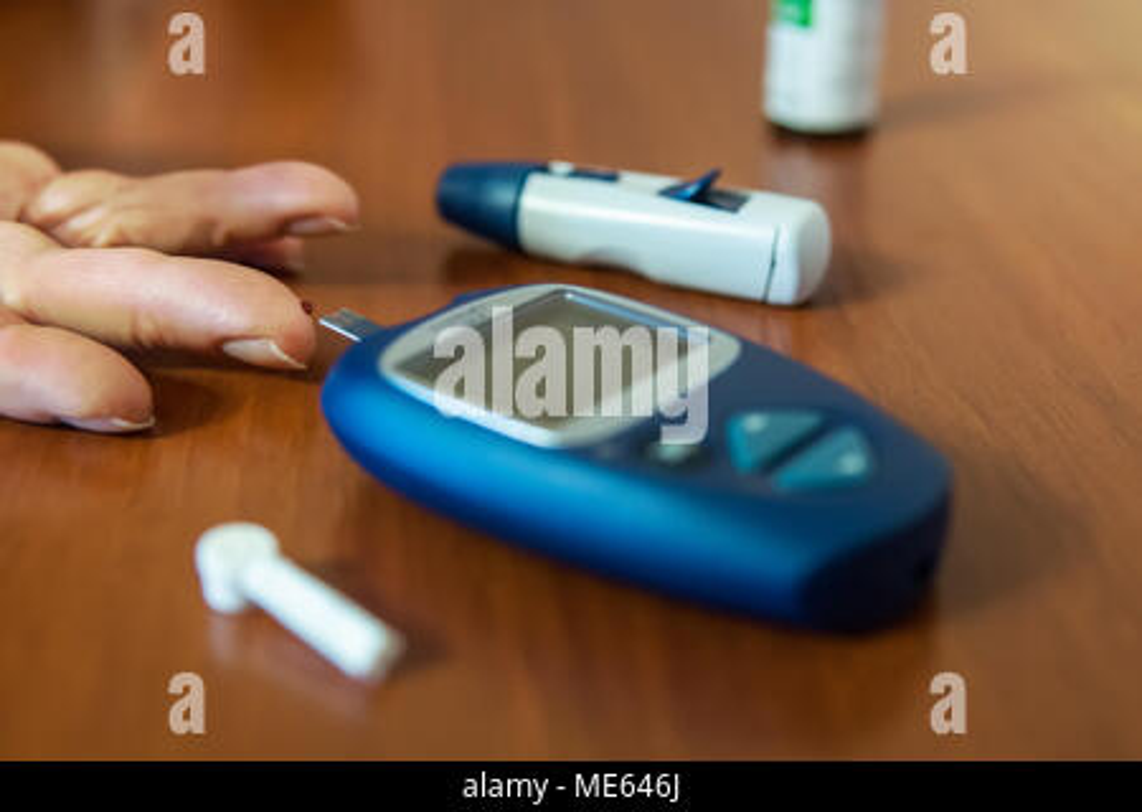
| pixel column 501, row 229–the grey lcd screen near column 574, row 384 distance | 10 cm |
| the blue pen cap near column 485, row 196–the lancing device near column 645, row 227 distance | 3 cm |
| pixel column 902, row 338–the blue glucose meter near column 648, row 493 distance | 10 cm |
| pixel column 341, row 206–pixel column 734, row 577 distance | 13 cm |
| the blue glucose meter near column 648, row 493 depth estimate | 33 cm |
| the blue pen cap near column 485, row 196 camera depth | 45 cm |
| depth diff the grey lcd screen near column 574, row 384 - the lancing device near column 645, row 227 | -8 cm |
